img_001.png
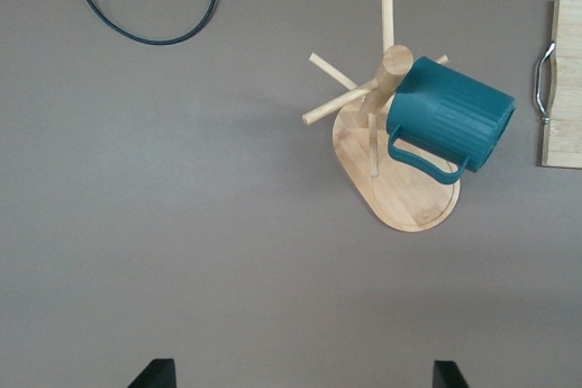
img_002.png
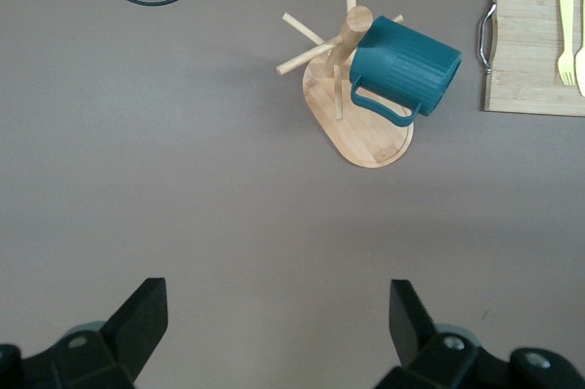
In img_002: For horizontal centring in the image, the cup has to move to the left.
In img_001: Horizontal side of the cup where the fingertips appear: left
